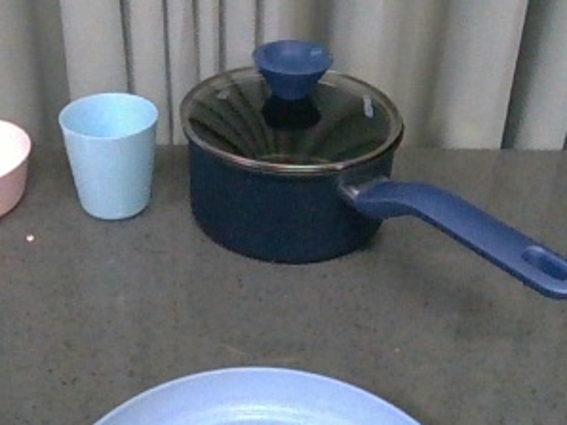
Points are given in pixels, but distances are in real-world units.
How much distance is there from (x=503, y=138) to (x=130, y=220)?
0.375 m

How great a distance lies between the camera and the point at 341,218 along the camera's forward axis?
21.55 inches

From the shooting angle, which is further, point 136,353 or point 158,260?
point 158,260

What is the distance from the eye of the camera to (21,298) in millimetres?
518

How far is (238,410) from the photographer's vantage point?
0.424m

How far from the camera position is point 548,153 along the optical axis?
0.735 m

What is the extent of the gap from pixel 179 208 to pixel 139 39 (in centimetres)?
15.1

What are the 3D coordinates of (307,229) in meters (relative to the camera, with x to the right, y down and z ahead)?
(0.016, 0.012, 0.546)

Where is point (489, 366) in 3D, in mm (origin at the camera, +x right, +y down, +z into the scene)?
(129, 96, 494)

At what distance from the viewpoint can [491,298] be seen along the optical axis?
1.802 ft

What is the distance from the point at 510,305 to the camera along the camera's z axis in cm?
54.5

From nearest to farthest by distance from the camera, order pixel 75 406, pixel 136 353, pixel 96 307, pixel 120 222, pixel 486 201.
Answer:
pixel 75 406
pixel 136 353
pixel 96 307
pixel 120 222
pixel 486 201

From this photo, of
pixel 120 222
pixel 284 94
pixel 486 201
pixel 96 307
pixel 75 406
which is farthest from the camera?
pixel 486 201

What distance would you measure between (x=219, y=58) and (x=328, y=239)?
0.669 feet

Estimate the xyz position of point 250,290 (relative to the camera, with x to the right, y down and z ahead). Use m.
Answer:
(-0.024, 0.055, 0.541)

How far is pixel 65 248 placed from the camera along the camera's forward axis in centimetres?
56.9

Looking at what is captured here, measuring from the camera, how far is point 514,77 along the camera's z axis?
71.6cm

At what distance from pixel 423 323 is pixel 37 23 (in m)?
0.424

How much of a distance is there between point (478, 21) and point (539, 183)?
15.3 cm

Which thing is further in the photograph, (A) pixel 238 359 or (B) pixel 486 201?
(B) pixel 486 201

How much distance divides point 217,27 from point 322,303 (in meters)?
0.257

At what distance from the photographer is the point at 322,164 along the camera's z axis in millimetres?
514

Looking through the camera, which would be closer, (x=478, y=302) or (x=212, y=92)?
(x=478, y=302)
